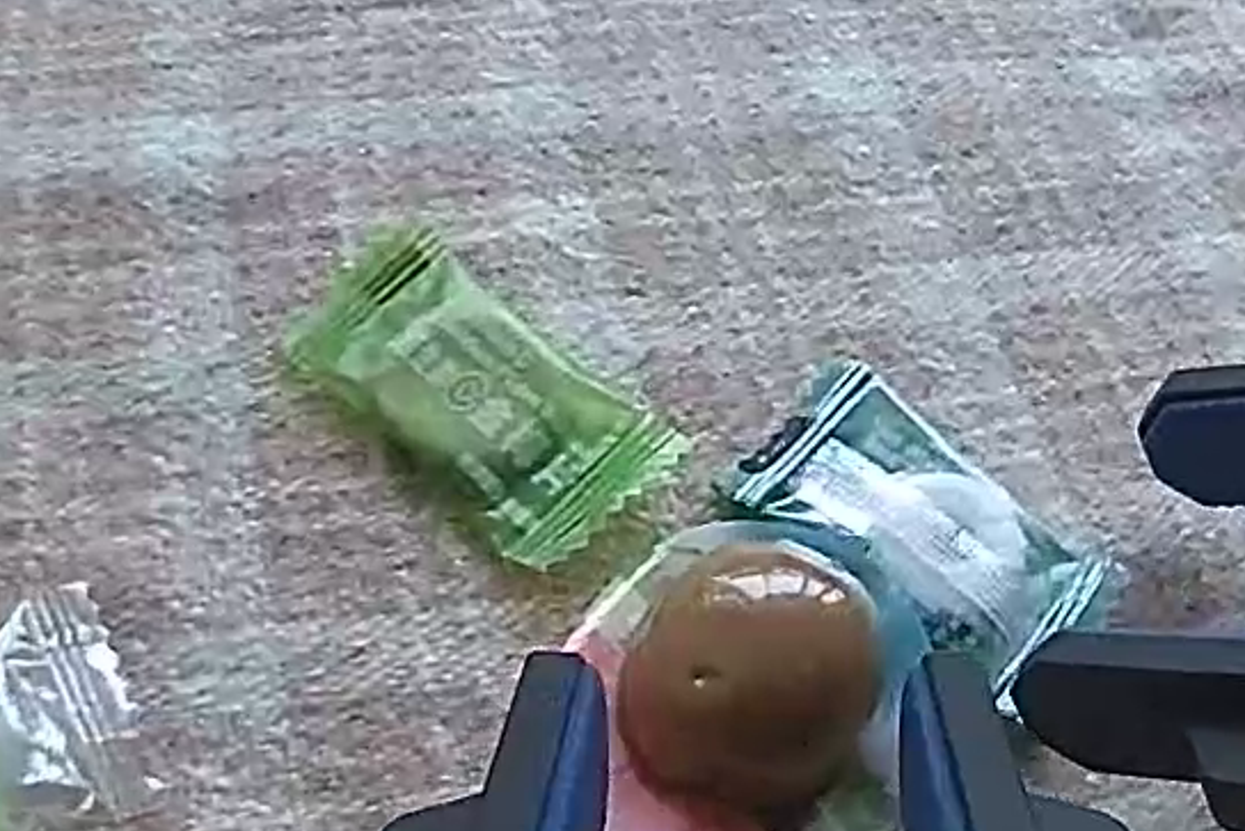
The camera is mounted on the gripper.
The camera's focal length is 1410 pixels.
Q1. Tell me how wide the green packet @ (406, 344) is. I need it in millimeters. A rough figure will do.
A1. About 22mm across.

